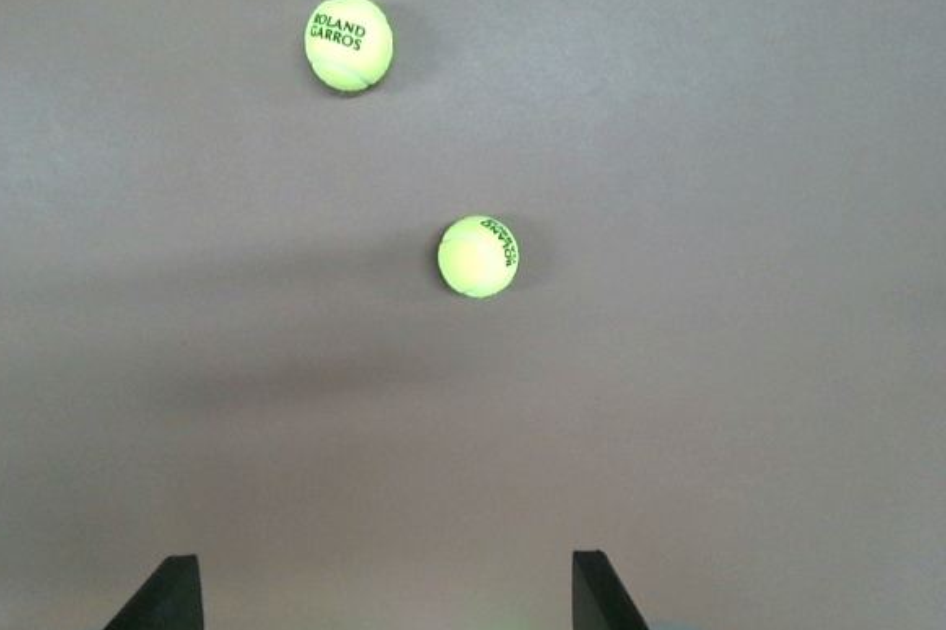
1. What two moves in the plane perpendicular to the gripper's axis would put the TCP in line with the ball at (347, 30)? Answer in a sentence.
Shift 1.8 inches left and 9.7 inches up.
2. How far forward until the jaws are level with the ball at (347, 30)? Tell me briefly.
Approx. 12.8 inches.
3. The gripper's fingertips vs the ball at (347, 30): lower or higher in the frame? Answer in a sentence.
The gripper's fingertips are lower in the frame.
